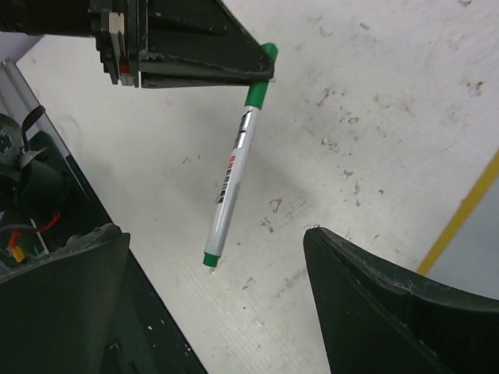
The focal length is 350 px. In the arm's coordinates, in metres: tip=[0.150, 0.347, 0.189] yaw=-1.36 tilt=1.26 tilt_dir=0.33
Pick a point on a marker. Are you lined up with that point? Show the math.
Marker: at (257, 87)
Going straight down, the gripper lands at: (287, 278)
Error right in the picture ≈ 0.014 m (measured parallel to the ground, though from here the point appears left of the landing spot)
Error up in the picture ≈ 0.097 m
Picture right, in the arm's axes = (cos(yaw), sin(yaw)) = (cos(-1.36), sin(-1.36)) = (0.209, -0.978)
Picture up, in the arm's axes = (-sin(yaw), cos(yaw)) = (0.978, 0.209)
Move = error right * picture right + error up * picture up = 0.014 * (0.209, -0.978) + 0.097 * (0.978, 0.209) = (0.098, 0.007) m
Target = tip + move = (0.150, 0.347) + (0.098, 0.007) = (0.248, 0.354) m
Distance to move = sqrt(0.098^2 + 0.007^2) = 0.098 m
Lined up (within 0.02 m)? 0.098 >= 0.02, so no
